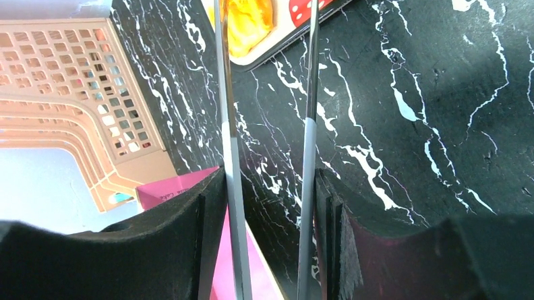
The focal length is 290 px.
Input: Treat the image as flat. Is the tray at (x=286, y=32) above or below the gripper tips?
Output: above
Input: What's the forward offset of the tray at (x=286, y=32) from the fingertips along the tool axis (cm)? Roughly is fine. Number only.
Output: 15
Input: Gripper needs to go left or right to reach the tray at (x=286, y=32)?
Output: right
